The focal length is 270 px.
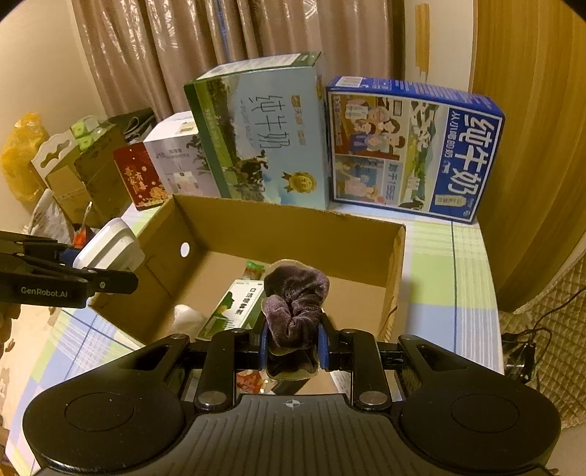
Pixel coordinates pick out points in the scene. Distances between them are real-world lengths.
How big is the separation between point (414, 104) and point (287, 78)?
0.183 metres

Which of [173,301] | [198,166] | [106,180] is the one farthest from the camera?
[106,180]

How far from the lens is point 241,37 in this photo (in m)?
0.967

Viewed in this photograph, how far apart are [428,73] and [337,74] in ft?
1.973

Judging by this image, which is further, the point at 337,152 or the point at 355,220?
the point at 337,152

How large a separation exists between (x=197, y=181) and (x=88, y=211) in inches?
33.77

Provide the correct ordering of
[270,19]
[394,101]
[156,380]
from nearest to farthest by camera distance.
[156,380] < [394,101] < [270,19]

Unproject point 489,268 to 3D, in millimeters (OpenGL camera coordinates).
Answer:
(328, -26, -372)

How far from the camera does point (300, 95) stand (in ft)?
1.084

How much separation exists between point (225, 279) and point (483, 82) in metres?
0.564

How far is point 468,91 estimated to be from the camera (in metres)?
0.348

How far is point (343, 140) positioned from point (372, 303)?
259 millimetres

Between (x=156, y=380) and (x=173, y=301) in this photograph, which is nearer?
(x=156, y=380)

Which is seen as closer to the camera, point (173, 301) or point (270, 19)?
point (173, 301)

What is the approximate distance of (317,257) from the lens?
38.1cm

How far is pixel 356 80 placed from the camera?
369 mm

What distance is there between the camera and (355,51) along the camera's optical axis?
0.967 meters

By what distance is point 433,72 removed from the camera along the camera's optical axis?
0.536 m

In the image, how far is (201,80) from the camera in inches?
13.09

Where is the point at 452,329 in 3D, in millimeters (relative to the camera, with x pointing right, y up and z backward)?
(222, -106, -324)

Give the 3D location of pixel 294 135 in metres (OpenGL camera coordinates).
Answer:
(0.003, 0.176, -0.385)

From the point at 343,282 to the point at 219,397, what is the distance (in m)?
0.354

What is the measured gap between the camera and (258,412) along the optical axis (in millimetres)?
53
